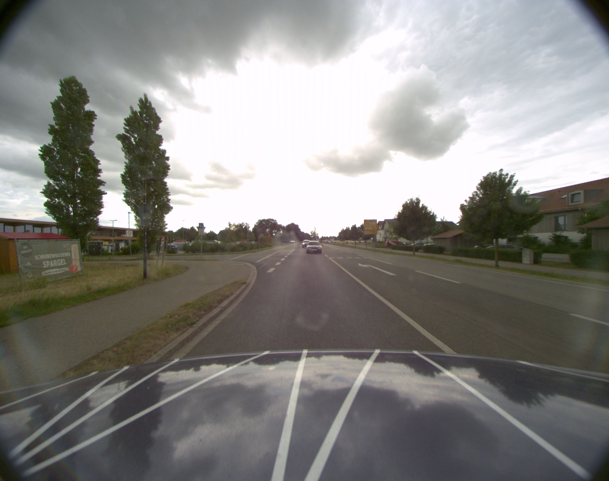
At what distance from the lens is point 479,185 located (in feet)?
50.0

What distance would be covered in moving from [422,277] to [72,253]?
54.0 feet

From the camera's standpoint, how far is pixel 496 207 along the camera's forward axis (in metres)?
13.6

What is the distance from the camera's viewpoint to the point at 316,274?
10044 mm

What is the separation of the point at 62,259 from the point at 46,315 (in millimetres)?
7251

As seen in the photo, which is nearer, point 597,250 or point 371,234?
point 597,250

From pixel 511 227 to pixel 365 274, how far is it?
37.4ft

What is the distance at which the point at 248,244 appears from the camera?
35.1m

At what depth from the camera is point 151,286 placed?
8196mm

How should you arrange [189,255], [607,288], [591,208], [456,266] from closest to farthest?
[607,288], [456,266], [591,208], [189,255]

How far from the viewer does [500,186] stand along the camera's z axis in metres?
14.2

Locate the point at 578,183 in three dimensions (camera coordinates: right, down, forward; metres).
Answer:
(40.14, -8.77, 31.47)

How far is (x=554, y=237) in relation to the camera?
28209mm

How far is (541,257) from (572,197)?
1543cm

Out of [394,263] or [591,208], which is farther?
[591,208]

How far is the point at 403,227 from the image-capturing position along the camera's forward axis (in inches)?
1038

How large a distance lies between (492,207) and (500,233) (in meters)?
2.27

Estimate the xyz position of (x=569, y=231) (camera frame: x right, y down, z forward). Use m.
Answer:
(35.41, -1.54, 28.71)

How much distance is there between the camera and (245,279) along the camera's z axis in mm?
9404

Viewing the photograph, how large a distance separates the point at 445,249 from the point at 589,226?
1778 cm

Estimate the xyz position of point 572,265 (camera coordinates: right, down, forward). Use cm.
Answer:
(1962, 166, 1574)

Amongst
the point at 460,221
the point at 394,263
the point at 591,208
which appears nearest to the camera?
the point at 394,263

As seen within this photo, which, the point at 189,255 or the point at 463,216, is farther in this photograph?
the point at 189,255
